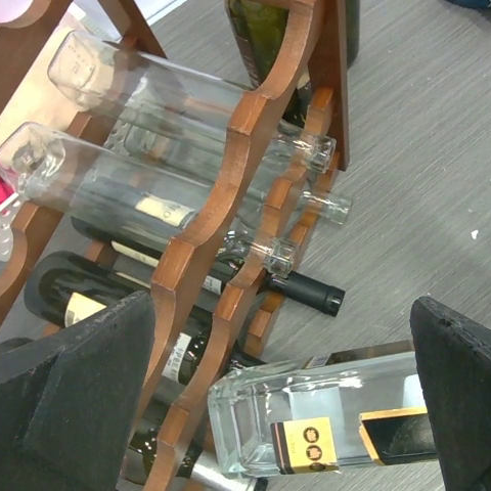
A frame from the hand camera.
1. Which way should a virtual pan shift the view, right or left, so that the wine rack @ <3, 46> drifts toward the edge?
Right.
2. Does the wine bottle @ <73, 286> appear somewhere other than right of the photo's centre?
Yes.
